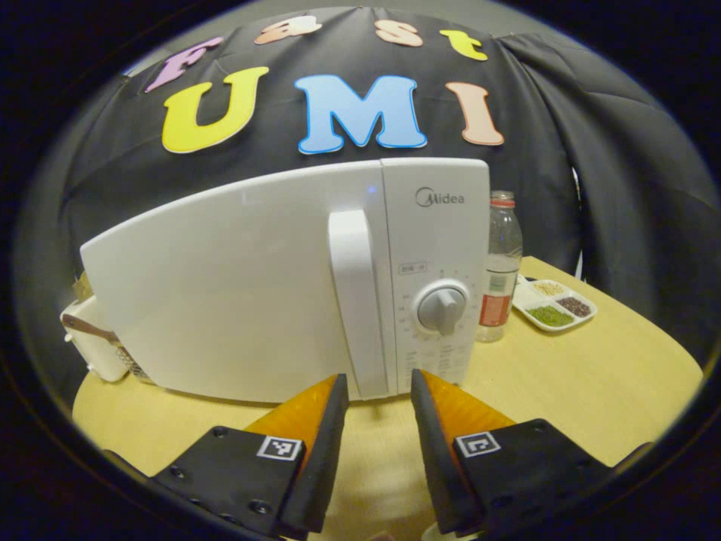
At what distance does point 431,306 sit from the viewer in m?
0.177

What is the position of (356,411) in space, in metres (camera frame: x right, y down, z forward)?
(-0.007, 0.186, 0.235)

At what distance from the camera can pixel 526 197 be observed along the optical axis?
672mm

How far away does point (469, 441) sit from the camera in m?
0.056

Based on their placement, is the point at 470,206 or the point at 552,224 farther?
the point at 552,224

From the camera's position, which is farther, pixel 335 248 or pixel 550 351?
pixel 550 351

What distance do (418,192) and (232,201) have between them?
12.5 cm

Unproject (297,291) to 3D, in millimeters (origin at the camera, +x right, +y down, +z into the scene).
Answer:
(-46, 18, 170)

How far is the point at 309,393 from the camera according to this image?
0.115 meters

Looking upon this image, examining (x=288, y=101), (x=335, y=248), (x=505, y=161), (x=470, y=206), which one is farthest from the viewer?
(x=505, y=161)

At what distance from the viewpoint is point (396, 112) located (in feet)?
1.809

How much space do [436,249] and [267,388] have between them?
228 millimetres

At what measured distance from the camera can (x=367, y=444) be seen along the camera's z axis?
0.613 ft

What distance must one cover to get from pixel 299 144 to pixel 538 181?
82.7 cm

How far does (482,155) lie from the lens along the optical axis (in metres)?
0.625

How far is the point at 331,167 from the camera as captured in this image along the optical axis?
14.0cm

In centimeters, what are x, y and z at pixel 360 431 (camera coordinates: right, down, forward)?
(-0.3, 19.8, 20.5)

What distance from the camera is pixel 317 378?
209 mm

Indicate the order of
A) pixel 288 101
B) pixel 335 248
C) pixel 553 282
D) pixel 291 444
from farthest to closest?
1. pixel 288 101
2. pixel 553 282
3. pixel 335 248
4. pixel 291 444

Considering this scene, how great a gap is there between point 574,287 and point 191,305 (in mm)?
680

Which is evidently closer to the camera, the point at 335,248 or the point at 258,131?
the point at 335,248

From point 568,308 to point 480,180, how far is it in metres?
0.379

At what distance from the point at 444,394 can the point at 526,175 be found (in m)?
0.908
